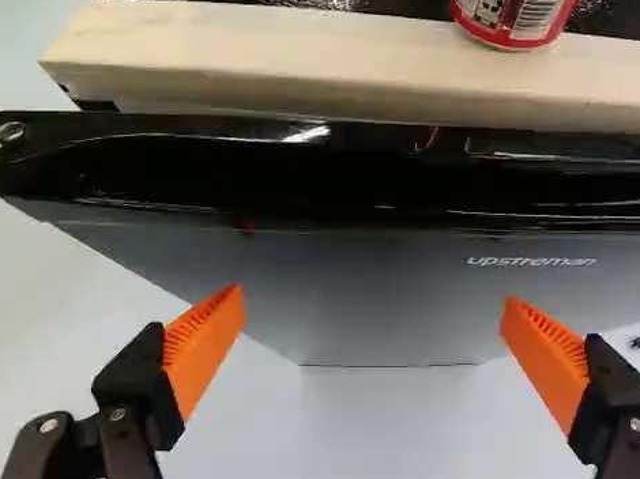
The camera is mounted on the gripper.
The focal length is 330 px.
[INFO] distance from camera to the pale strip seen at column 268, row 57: 144 millimeters
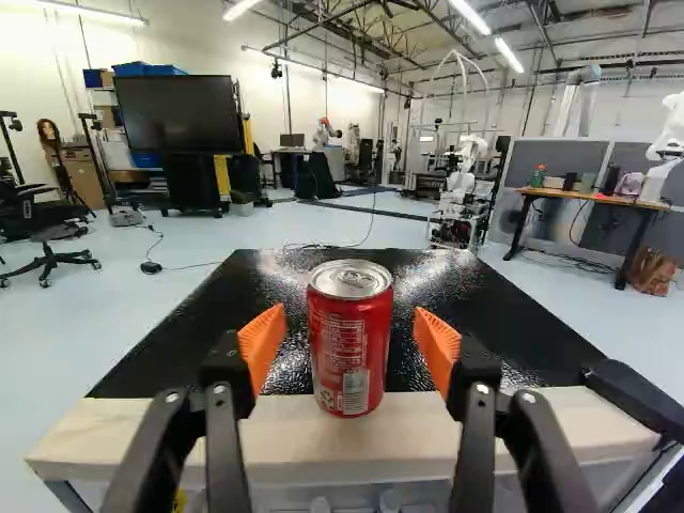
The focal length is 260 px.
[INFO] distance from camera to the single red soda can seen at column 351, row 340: 160 millimeters
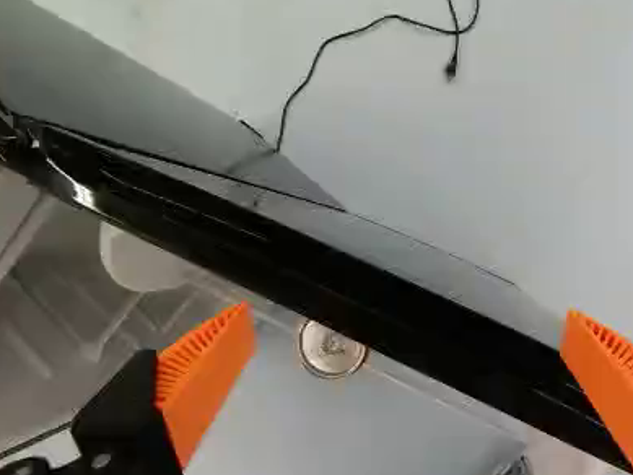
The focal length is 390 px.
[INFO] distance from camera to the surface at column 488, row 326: 200 millimeters
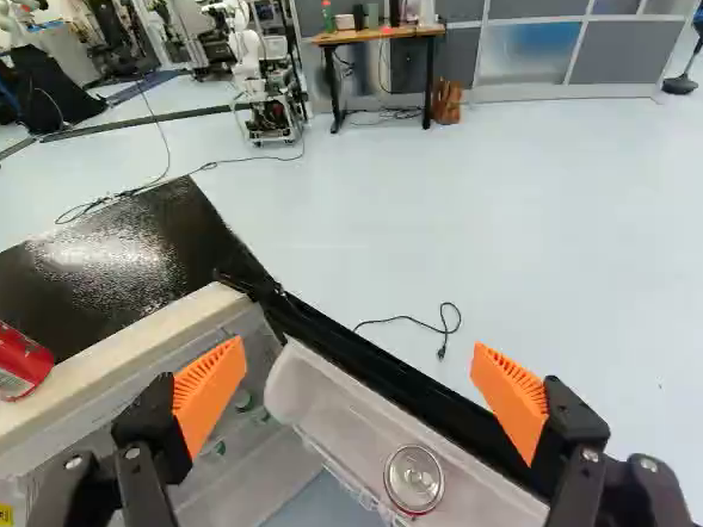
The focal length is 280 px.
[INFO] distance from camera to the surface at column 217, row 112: 3793 millimeters
